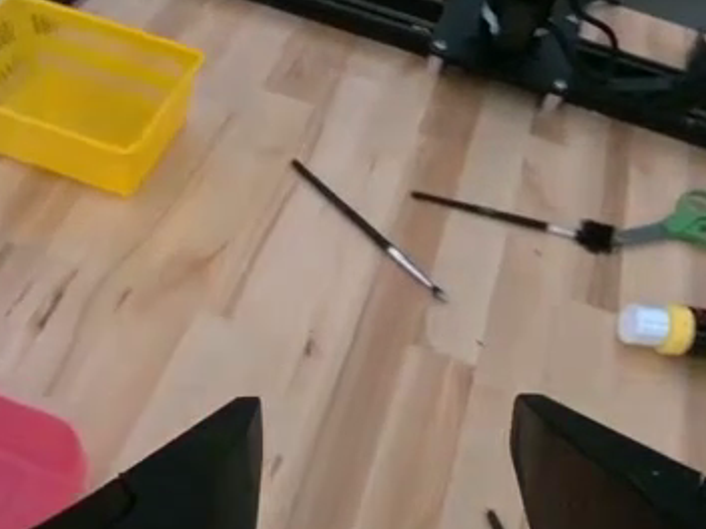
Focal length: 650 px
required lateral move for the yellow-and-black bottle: right
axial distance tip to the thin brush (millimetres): 352
